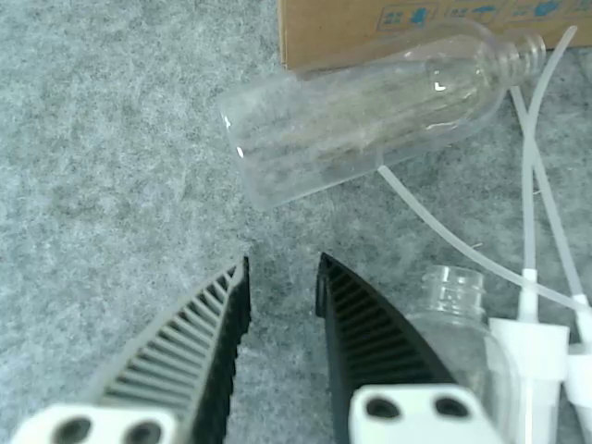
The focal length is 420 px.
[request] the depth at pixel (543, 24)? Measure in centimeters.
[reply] around 16.9 centimeters
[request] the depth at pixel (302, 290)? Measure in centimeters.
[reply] around 16.6 centimeters
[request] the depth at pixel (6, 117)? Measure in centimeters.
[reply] around 18.7 centimeters
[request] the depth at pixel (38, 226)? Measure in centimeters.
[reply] around 17.7 centimeters
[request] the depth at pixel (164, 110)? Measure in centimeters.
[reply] around 18.4 centimeters
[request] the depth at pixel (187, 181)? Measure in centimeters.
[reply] around 17.7 centimeters
